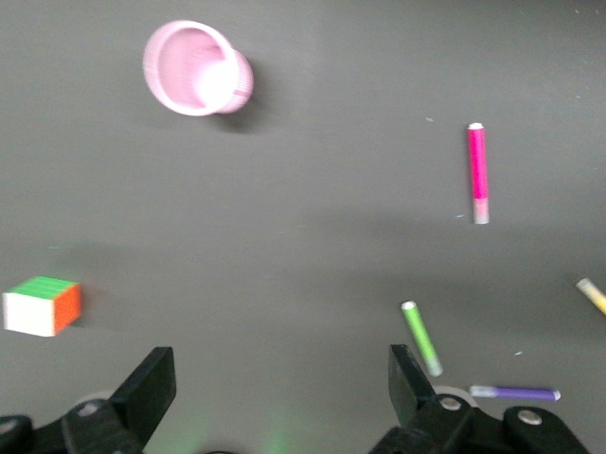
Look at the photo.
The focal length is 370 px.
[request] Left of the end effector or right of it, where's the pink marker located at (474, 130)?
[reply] Should be right.
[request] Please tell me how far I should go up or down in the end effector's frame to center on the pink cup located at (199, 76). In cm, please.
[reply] The gripper should go 23.0 cm up.
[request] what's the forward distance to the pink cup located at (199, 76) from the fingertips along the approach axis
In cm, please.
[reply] I'd say 31.4 cm.
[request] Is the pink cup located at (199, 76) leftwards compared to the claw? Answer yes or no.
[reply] yes
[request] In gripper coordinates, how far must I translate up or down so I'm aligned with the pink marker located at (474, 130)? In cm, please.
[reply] Move 16.3 cm up.
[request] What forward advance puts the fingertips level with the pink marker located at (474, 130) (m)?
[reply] Still 0.311 m.
